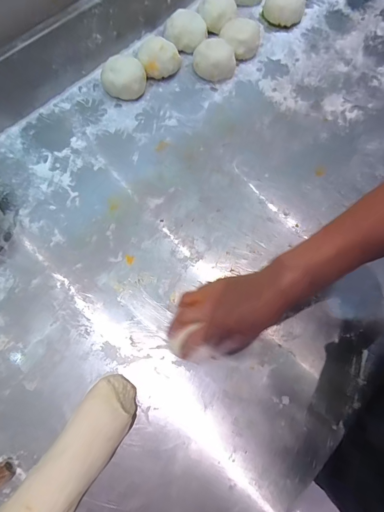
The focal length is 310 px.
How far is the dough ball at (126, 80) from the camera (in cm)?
53.1
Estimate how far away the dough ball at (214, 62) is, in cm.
55.0
